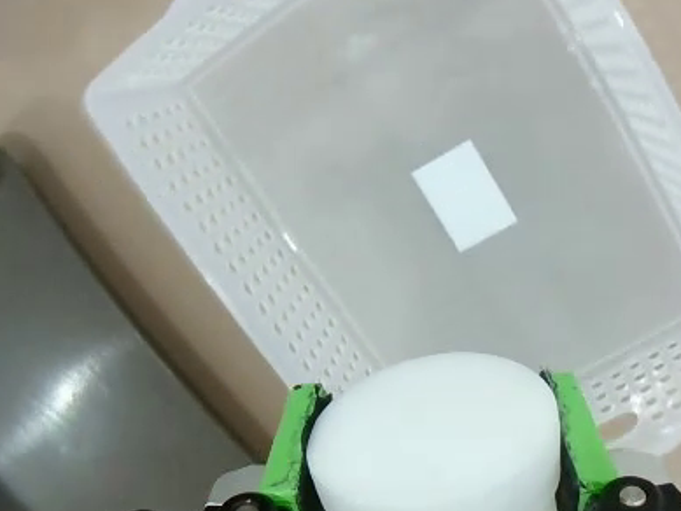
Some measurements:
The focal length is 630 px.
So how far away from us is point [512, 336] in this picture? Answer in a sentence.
The estimated depth of point [512, 336] from the camera is 0.348 m.
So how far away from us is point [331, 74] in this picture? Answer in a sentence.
The estimated depth of point [331, 74] from the camera is 0.318 m.
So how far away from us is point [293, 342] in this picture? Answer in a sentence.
The estimated depth of point [293, 342] from the camera is 0.305 m.
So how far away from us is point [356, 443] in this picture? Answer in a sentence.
The estimated depth of point [356, 443] from the camera is 0.123 m.
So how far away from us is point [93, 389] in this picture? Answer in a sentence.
The estimated depth of point [93, 389] from the camera is 0.412 m.
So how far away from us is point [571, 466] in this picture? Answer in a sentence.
The estimated depth of point [571, 466] from the camera is 0.109 m.
